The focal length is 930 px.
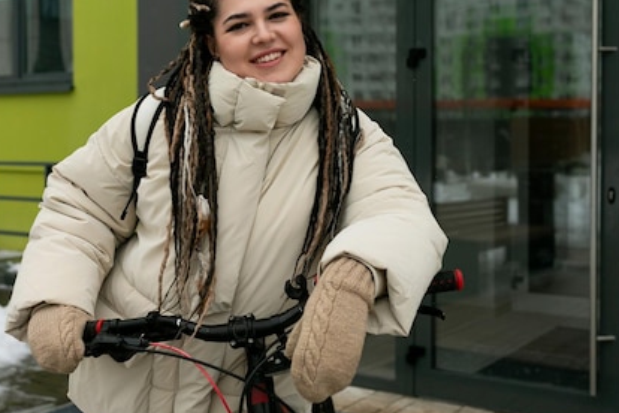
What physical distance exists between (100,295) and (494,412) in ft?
11.0

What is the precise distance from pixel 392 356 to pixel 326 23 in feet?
6.72

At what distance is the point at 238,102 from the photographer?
2.12 meters

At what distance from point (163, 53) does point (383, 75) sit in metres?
3.66

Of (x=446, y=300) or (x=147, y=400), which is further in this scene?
(x=446, y=300)

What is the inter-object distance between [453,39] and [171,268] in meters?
3.44

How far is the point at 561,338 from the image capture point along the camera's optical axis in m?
5.04

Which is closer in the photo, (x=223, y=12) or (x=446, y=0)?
(x=223, y=12)

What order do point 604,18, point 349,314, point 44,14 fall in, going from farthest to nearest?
point 44,14 > point 604,18 > point 349,314

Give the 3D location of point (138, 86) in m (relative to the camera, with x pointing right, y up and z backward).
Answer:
(-1.64, 1.15, -8.83)

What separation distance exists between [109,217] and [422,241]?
775mm

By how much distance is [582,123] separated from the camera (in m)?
4.90

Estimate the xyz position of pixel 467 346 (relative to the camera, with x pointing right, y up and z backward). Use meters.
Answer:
(0.89, -0.79, -5.34)

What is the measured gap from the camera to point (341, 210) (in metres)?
2.20

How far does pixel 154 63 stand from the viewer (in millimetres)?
8646

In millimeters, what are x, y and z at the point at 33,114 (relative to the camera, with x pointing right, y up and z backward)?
(-2925, 973, -9740)

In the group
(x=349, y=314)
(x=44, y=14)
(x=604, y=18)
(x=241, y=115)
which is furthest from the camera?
(x=44, y=14)

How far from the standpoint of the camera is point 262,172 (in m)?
2.17

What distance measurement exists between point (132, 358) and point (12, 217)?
8.21 metres

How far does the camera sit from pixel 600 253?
15.8ft

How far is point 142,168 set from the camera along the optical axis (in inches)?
86.8

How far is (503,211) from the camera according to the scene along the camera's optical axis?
5.27m

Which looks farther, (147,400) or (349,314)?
(147,400)
